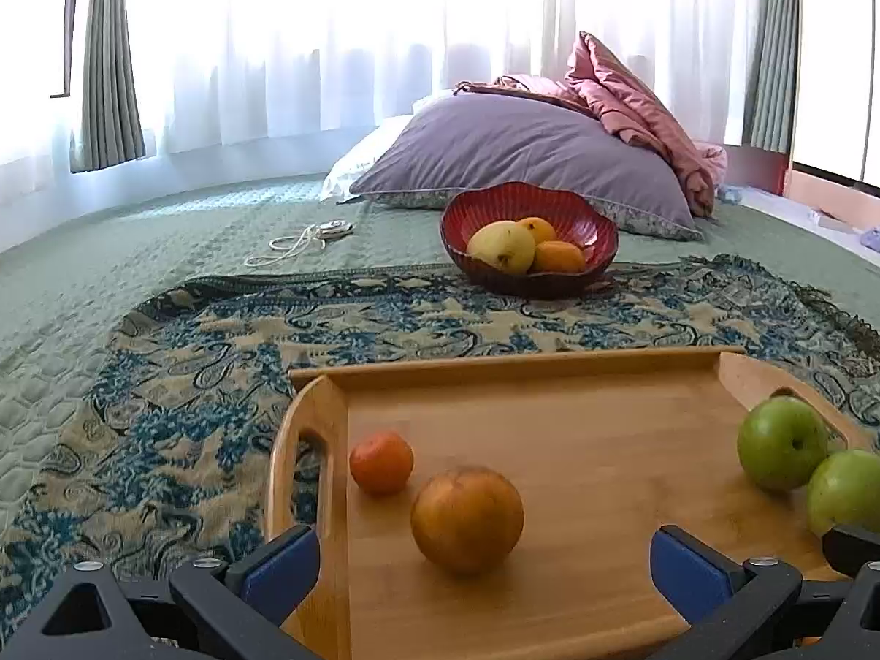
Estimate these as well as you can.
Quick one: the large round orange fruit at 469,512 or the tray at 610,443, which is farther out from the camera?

The tray

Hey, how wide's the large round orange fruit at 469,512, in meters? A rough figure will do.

Roughly 0.05 meters

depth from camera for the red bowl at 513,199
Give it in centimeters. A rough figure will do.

Roughly 70 centimeters

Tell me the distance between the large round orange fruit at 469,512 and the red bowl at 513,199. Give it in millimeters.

Roughly 566 millimeters

